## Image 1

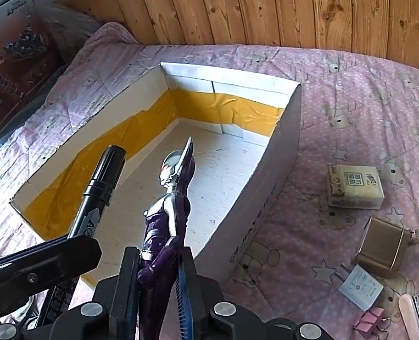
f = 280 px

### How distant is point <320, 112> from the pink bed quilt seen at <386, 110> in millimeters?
The distance from the pink bed quilt seen at <386, 110> to point <320, 112> is 138 mm.

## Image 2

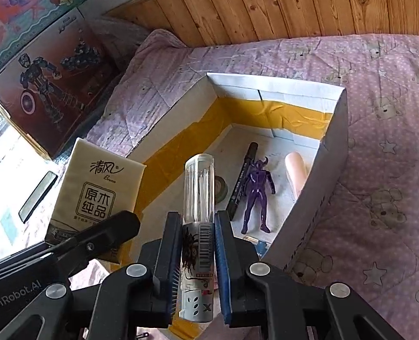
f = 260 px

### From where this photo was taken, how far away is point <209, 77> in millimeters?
The camera is separated from point <209, 77> by 399 mm.

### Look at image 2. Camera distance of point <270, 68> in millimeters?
Seen from the camera, point <270, 68> lies at a depth of 555 mm.

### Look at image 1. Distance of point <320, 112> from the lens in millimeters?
Point <320, 112> sits 462 mm from the camera.

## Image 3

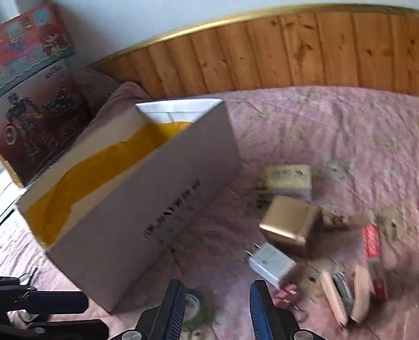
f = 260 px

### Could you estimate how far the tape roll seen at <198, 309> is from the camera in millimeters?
The distance from the camera to the tape roll seen at <198, 309> is 247 mm.

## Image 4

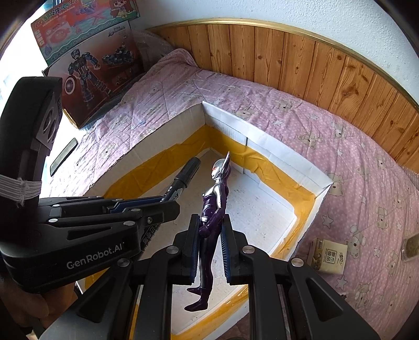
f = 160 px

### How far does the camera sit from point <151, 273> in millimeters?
The distance from the camera to point <151, 273> comes out to 60 mm.

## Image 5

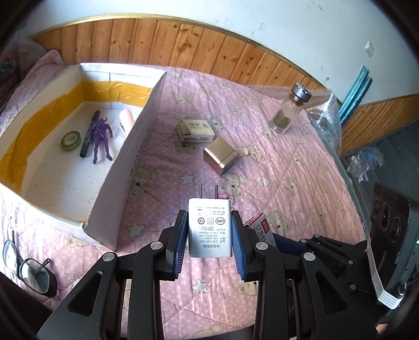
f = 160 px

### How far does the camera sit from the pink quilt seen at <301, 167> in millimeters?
The pink quilt seen at <301, 167> is at a depth of 443 mm.

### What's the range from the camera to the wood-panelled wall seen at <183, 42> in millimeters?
The distance between the lens and the wood-panelled wall seen at <183, 42> is 477 mm.

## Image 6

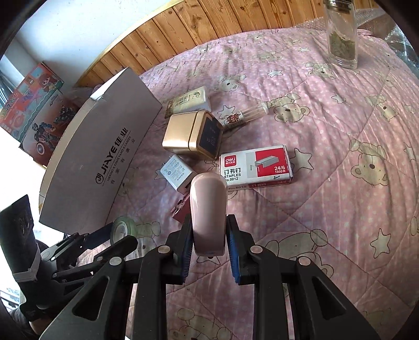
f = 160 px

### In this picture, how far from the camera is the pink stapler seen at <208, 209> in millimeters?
The pink stapler seen at <208, 209> has a depth from the camera of 98 mm.

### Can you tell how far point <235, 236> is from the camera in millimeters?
From the lens, point <235, 236> is about 94 mm away.

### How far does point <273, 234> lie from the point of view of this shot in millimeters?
Point <273, 234> lies at roughly 130 mm from the camera.

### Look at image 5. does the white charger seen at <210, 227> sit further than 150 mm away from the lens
no

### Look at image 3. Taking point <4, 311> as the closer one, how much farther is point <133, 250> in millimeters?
Relative to the camera, point <133, 250> is deeper than point <4, 311> by 155 mm.

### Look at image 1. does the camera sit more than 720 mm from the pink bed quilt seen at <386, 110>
no

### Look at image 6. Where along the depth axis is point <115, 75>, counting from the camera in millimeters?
The camera is separated from point <115, 75> by 245 mm.

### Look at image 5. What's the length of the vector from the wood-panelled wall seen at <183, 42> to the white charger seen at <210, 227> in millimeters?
From the wood-panelled wall seen at <183, 42> to the white charger seen at <210, 227> it is 675 mm.

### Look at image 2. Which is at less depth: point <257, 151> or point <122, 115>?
Of point <257, 151> and point <122, 115>, nearest the camera position is point <257, 151>.

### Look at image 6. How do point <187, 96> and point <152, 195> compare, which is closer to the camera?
From the camera's viewpoint, the closer of point <187, 96> and point <152, 195> is point <152, 195>.

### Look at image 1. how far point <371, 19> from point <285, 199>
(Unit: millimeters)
From point <371, 19> to point <285, 199> it is 490 mm.

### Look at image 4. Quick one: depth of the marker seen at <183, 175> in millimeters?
Looking through the camera, the marker seen at <183, 175> is about 166 mm away.

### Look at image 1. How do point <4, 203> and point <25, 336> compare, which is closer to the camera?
Depth-wise, of point <4, 203> and point <25, 336>, the nearer is point <25, 336>.

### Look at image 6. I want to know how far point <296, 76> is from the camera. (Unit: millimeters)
The estimated depth of point <296, 76> from the camera is 202 mm.

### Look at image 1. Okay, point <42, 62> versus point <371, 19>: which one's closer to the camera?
Between point <371, 19> and point <42, 62>, the nearer to the camera turns out to be point <371, 19>.

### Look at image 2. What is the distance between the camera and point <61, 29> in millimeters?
The z-distance from the camera to point <61, 29> is 690 mm.

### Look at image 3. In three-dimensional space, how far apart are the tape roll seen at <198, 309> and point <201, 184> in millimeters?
A straight line from the tape roll seen at <198, 309> to point <201, 184> would be 172 mm long.

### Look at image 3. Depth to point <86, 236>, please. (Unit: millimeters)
The depth of point <86, 236> is 240 mm.

